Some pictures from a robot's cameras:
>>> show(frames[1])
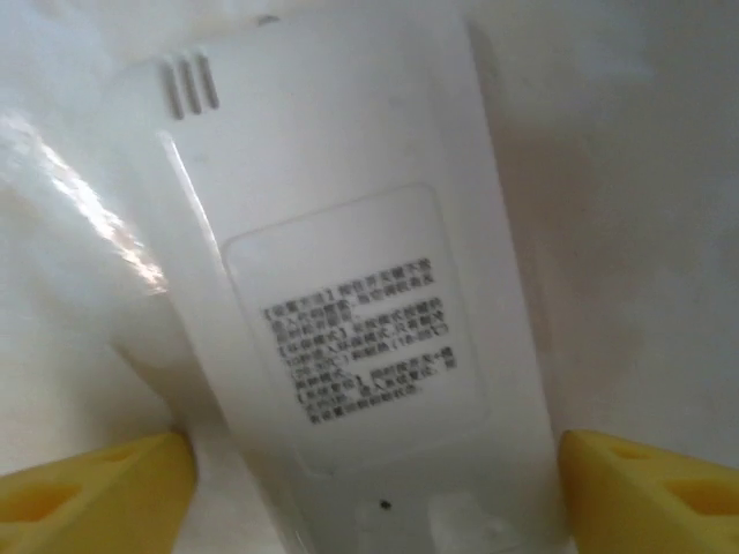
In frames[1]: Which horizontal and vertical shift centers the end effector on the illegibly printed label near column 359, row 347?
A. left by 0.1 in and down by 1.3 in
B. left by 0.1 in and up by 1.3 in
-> B.
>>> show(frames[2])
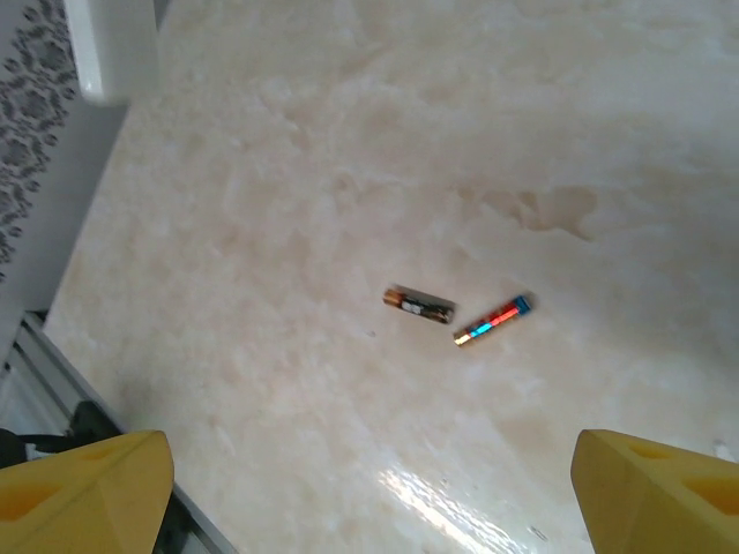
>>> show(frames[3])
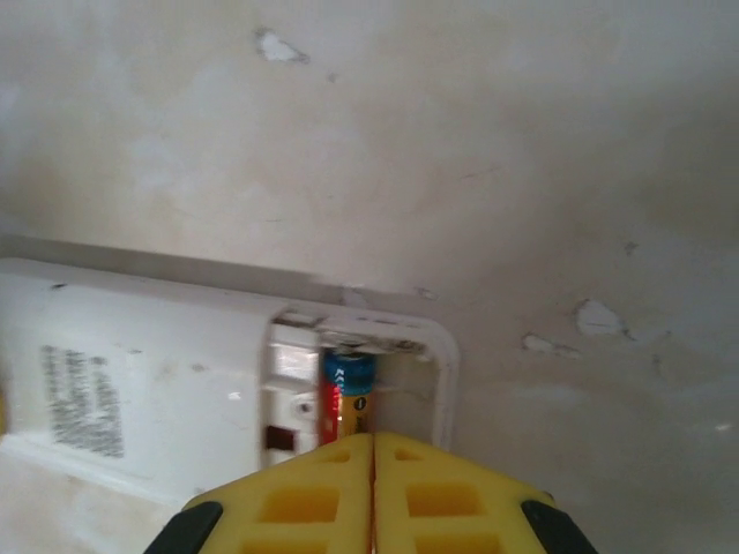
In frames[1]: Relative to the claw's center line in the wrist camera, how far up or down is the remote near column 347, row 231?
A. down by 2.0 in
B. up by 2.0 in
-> B.
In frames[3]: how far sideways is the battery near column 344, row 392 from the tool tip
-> left by 0.2 in
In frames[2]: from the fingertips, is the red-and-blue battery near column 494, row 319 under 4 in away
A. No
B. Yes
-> A.
